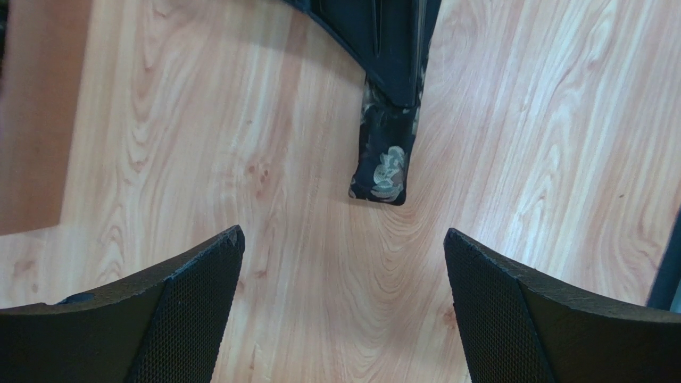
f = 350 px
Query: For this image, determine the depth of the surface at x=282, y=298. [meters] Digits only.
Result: 0.260
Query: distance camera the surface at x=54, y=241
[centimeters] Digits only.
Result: 28.3
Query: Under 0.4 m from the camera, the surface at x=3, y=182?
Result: Yes
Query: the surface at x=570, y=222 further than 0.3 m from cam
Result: No
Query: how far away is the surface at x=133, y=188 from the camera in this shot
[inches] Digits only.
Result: 10.6
